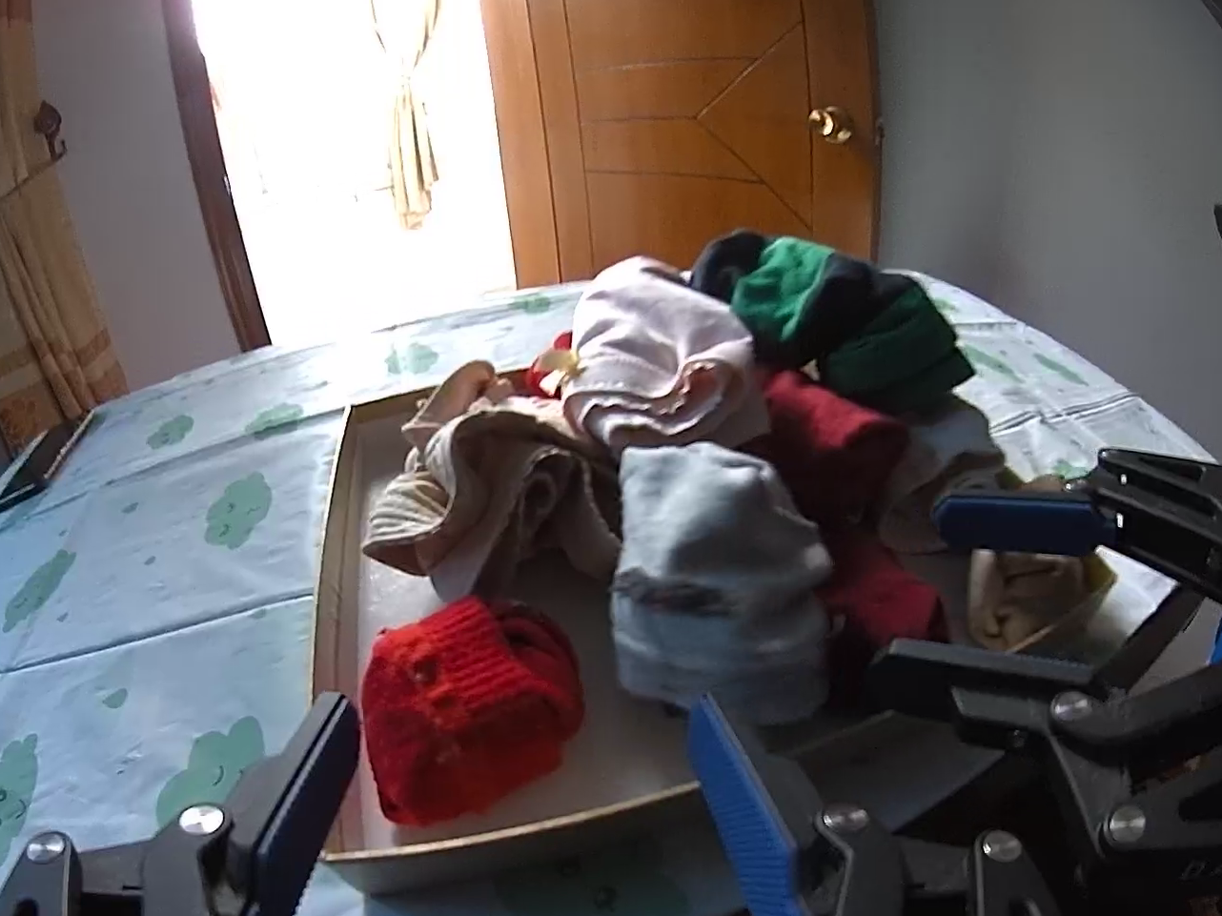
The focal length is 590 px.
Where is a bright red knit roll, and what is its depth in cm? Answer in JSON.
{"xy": [463, 712], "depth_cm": 14.2}
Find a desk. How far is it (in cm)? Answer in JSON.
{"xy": [91, 569], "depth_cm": 26.6}
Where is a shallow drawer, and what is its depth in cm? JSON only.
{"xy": [335, 588], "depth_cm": 20.9}
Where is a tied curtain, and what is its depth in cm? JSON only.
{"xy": [406, 102], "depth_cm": 163.3}
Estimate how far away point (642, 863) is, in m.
0.135
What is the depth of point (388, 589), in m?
0.228
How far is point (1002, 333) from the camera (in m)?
0.429
